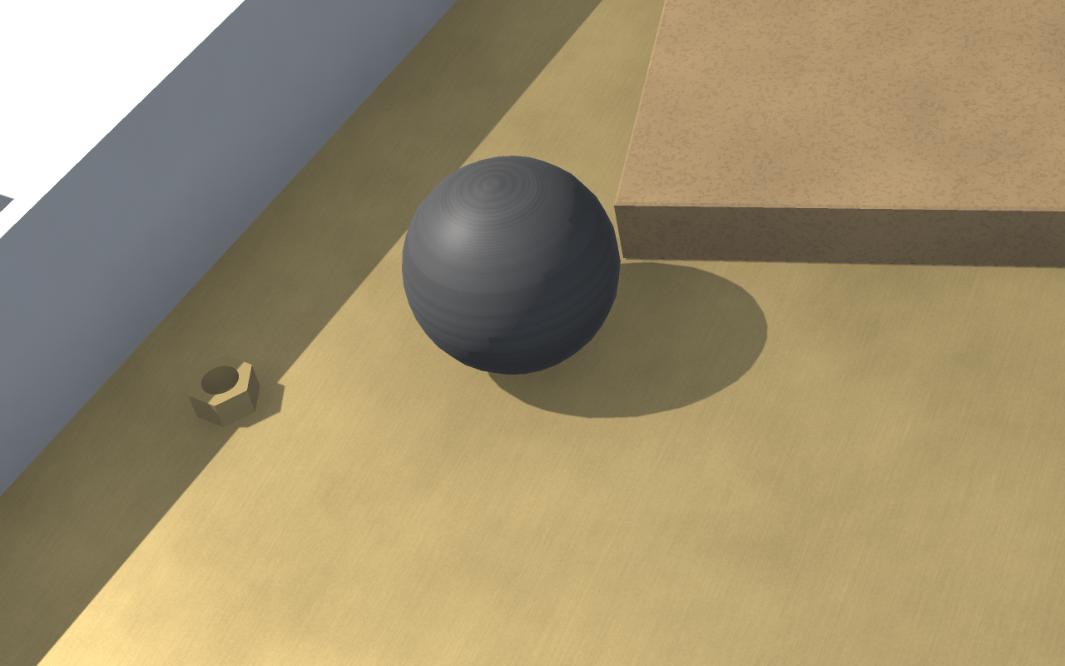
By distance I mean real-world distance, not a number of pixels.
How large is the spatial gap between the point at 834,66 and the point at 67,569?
297mm

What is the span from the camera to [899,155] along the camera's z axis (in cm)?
60.9

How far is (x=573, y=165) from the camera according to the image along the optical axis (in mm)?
670

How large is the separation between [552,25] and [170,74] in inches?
6.67

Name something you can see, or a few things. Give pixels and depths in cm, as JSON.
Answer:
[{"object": "ball", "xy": [511, 265], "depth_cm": 55.6}]

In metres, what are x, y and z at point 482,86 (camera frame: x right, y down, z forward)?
(-0.019, -0.091, 0.710)

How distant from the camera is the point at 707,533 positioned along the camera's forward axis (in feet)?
1.794

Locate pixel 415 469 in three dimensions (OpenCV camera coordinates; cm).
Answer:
(-3.5, 4.1, 58.2)

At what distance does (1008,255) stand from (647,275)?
0.114 metres

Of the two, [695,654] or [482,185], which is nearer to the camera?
[695,654]

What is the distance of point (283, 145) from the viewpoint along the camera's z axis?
0.679 m

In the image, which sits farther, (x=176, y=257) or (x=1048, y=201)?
(x=176, y=257)

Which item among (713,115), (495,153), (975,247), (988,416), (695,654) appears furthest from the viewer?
(495,153)

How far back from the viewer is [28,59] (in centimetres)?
76.5

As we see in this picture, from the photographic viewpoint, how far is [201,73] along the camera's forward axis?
2.070ft

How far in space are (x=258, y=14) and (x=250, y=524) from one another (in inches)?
7.06

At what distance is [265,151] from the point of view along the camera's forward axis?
672 millimetres

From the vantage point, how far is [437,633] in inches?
21.17
